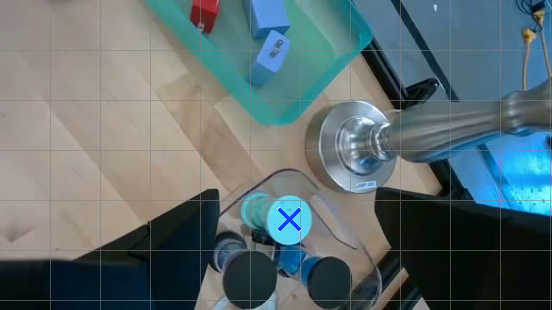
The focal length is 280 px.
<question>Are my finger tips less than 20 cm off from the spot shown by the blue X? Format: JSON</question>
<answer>{"result": true}</answer>
